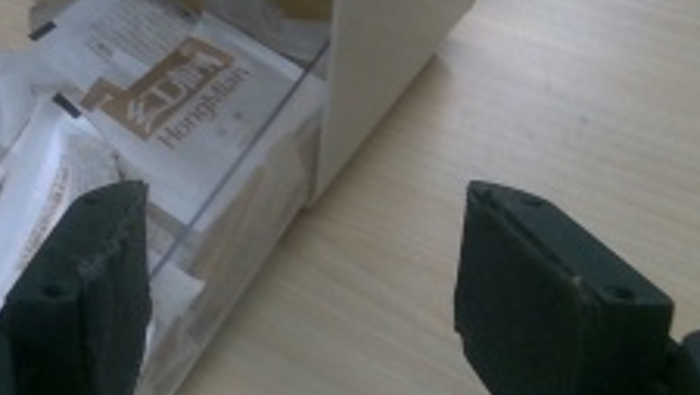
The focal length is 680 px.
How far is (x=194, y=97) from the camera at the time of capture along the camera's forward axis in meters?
0.196

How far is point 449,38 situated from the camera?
33.9 cm

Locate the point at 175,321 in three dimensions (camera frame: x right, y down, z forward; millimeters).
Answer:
(-45, 32, 171)

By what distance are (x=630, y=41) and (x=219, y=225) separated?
0.841ft

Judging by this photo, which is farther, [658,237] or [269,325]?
[658,237]

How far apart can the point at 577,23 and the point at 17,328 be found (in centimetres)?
34.5

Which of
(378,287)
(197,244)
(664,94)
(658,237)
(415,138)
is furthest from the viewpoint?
(664,94)

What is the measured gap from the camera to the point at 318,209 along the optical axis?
0.831 ft

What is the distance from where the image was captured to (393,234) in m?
0.250

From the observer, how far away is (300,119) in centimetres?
20.5

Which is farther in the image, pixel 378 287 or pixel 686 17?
pixel 686 17

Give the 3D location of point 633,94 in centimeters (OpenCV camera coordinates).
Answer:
(12.4, -4.6, 32.3)

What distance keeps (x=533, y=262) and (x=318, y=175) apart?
0.466 ft

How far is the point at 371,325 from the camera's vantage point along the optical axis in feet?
0.729

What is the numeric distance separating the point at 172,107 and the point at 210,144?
0.052 ft

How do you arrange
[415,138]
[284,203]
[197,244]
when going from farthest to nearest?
[415,138]
[284,203]
[197,244]

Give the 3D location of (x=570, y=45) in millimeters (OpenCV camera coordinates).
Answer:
(105, -74, 346)

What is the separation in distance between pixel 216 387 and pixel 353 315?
0.050m

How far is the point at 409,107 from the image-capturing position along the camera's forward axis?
0.983 feet

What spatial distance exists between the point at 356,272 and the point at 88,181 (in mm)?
98

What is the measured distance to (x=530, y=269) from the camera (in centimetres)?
8.3

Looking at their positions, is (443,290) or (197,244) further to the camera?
(443,290)

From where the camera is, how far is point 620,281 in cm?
7.6
